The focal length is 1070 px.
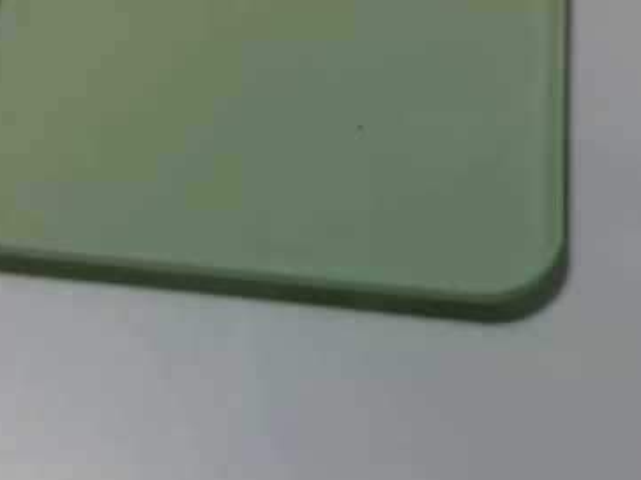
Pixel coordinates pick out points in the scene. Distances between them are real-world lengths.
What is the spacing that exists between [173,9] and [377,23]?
94mm

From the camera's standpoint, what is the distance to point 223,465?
0.377 m

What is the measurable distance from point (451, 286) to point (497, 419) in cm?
5.7

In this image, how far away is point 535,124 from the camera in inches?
18.25

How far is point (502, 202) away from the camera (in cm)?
44.0

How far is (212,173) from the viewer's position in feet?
1.473

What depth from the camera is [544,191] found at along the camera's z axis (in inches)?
17.41

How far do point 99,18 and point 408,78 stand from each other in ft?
0.474

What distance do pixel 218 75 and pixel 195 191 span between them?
0.065 m

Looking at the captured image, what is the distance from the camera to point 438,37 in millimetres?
493

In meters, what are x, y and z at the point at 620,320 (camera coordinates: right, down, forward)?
(0.115, 0.031, 0.409)

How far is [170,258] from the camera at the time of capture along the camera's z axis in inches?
16.72

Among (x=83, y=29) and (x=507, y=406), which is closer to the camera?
(x=507, y=406)

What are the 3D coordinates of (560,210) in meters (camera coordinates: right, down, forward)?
(0.096, -0.012, 0.430)

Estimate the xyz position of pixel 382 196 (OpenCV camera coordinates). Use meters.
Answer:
(0.025, -0.018, 0.442)

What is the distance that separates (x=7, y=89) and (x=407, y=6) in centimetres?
18.3

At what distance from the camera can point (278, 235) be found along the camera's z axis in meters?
0.431

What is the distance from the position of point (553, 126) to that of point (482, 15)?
7.3 centimetres

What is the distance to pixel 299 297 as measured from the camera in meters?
0.416
